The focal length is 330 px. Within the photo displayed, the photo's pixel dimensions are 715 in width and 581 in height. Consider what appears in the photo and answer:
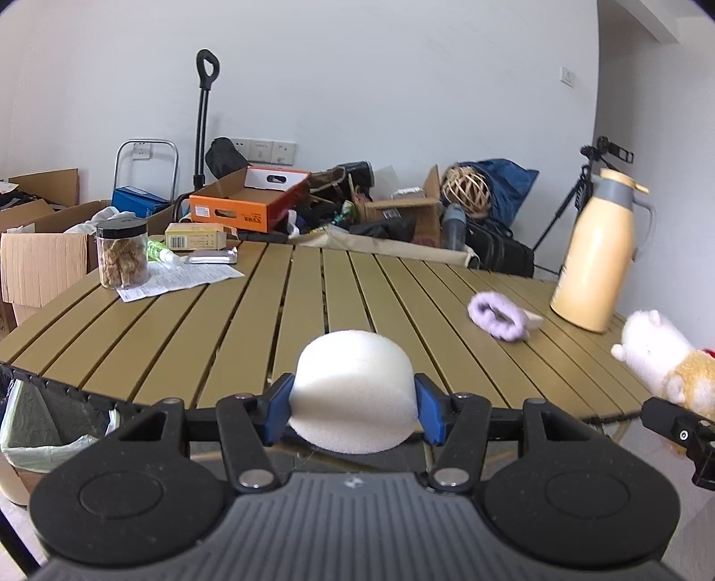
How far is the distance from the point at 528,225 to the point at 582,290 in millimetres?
963

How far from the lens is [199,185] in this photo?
92.4 centimetres

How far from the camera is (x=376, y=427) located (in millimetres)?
130

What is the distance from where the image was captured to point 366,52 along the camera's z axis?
3.378 feet

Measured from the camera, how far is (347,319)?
1.456 ft

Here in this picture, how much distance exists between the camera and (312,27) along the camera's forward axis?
0.96 metres

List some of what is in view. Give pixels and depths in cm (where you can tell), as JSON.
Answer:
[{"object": "tripod", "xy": [580, 195], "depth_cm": 109.2}, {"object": "slatted table", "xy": [250, 313], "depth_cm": 41.6}, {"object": "printed paper sheet", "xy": [179, 277], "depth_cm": 47.8}, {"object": "yellow thermos jug", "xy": [595, 255], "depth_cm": 50.4}, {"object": "lined trash bin", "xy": [40, 429]}, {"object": "small box", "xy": [195, 236], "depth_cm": 59.1}]

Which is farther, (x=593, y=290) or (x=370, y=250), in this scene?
(x=370, y=250)

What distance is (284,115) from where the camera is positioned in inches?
43.34

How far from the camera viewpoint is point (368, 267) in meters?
0.66

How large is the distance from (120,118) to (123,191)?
0.35m

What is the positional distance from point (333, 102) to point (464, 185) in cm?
58.8

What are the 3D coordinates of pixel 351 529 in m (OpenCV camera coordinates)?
(-0.001, 0.039, 0.047)

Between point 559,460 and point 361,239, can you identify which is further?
point 361,239

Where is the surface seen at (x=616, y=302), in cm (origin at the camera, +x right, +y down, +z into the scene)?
(52.8, 0.9, 52.5)

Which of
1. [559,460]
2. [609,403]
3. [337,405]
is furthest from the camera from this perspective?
[609,403]

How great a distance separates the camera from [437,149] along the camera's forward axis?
1.21 meters

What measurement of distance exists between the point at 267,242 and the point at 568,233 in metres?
1.42
